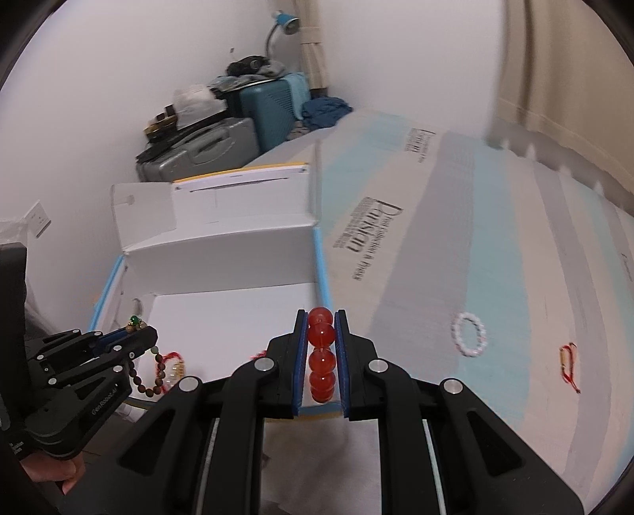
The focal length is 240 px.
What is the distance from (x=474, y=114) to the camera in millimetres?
808

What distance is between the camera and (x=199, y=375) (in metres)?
0.295

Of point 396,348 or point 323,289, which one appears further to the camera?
point 396,348

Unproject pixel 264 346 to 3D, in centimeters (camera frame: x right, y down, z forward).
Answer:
(-8.5, 12.9, 33.1)

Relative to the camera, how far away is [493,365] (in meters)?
0.279

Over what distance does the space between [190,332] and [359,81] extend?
1230mm

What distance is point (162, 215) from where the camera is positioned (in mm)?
457

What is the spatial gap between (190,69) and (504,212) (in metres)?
1.268

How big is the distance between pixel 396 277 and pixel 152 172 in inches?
29.46

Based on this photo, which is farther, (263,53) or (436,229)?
(263,53)

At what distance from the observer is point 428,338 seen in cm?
32.7

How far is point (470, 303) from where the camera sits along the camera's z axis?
36.5 centimetres

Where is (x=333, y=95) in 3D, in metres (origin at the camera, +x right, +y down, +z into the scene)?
(0.053, -0.853, 1.076)

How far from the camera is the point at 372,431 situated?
24.2cm

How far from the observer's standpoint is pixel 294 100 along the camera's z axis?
3.075 feet

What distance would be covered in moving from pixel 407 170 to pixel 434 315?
515 millimetres

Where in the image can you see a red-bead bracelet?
(322, 357)

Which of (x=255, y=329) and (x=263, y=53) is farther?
(x=263, y=53)
